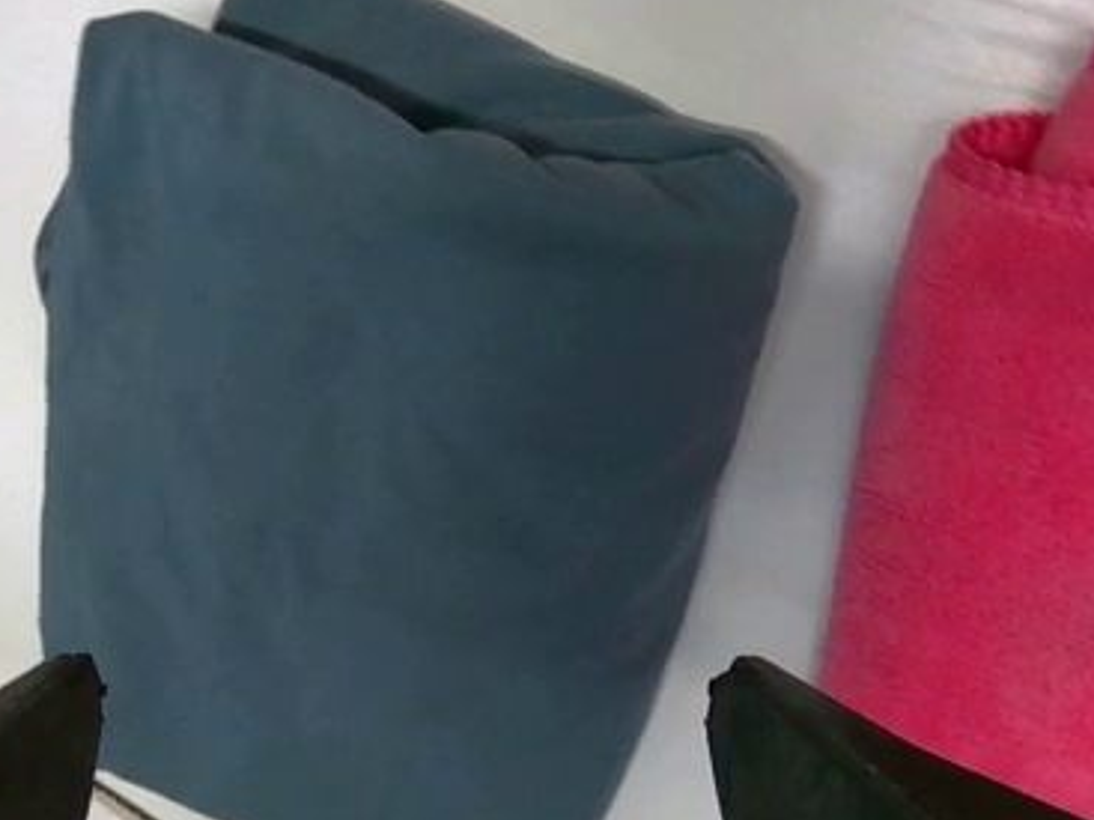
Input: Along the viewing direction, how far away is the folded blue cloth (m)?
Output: 0.242 m
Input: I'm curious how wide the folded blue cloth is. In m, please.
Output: 0.154 m
